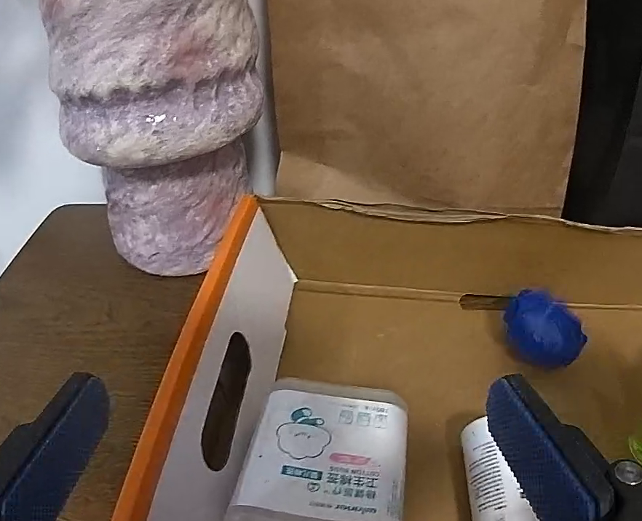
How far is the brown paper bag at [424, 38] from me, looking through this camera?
9.1 inches
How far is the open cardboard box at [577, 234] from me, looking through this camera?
9.4 inches
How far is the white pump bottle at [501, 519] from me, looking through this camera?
5.9 inches
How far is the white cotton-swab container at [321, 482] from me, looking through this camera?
5.8 inches
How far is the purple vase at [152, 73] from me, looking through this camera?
7.5 inches
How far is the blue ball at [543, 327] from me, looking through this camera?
9.2 inches
